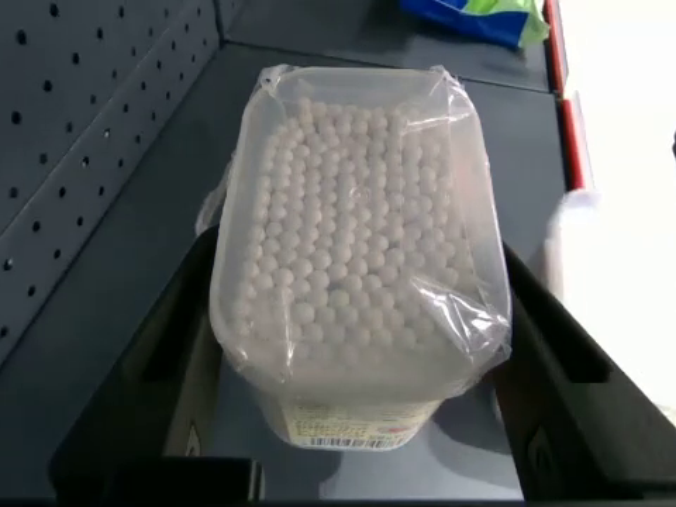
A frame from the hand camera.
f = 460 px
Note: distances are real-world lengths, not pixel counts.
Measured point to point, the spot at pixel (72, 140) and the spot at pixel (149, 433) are 21.9 centimetres apart.
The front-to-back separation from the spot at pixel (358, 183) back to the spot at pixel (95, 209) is 15.2 centimetres.
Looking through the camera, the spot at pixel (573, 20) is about 49.9 centimetres away.
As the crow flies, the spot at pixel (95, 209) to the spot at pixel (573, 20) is 50.6 centimetres.
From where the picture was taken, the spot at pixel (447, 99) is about 13.6 centimetres away.
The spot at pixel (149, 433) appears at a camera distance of 7.6 centimetres.
